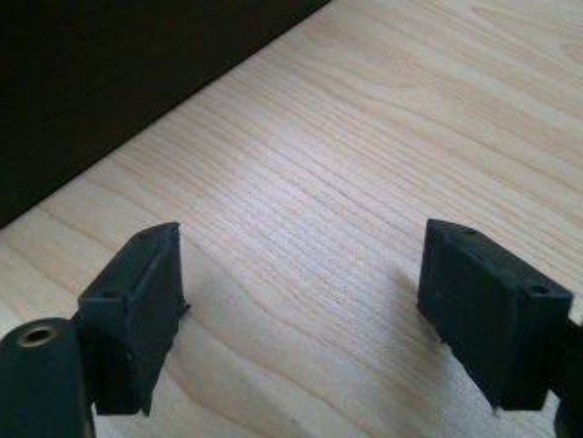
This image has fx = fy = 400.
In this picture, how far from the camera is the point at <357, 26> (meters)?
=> 0.168 meters
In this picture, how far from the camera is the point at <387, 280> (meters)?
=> 0.109 meters
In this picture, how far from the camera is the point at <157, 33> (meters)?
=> 0.114 meters
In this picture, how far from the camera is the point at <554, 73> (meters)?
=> 0.156 meters
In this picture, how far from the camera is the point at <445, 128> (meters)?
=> 0.139 meters
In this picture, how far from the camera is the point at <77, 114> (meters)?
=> 0.109 meters
